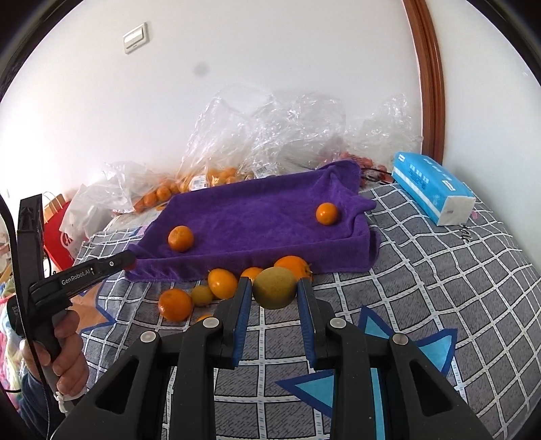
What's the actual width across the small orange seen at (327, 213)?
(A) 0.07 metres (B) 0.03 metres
B
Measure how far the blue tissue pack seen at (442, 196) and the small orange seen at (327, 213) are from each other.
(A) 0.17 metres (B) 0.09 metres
A
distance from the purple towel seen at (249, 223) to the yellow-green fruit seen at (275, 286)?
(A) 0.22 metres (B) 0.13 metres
A
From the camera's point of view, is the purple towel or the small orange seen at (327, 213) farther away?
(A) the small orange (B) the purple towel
B
